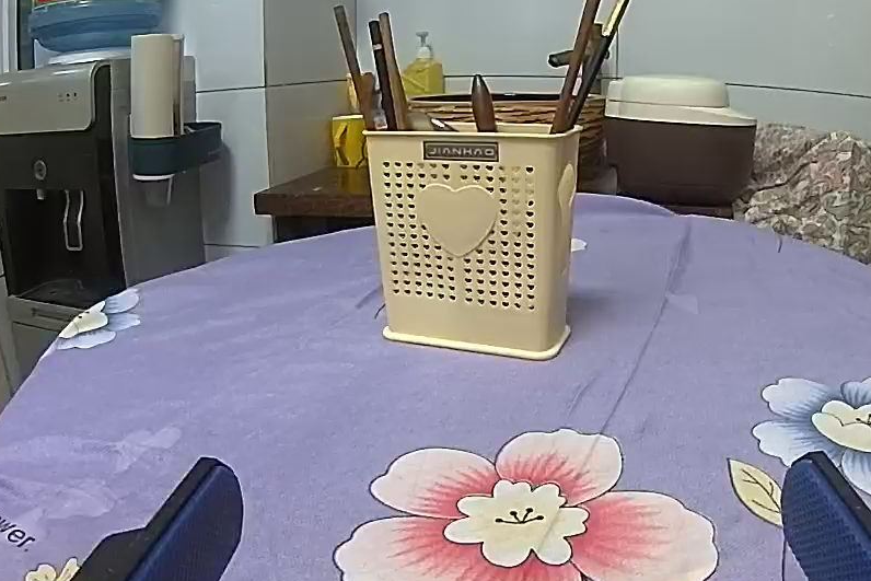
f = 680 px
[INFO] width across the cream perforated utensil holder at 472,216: 14cm
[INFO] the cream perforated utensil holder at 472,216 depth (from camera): 44cm
